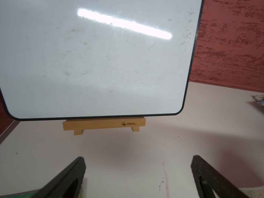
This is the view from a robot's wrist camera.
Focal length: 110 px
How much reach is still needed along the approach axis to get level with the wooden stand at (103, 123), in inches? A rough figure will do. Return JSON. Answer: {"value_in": 6}
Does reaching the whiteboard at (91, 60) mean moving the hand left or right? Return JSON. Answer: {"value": "left"}
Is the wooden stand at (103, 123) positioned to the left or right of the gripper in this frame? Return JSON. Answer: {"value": "left"}
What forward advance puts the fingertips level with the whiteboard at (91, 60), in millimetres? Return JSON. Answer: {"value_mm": 180}
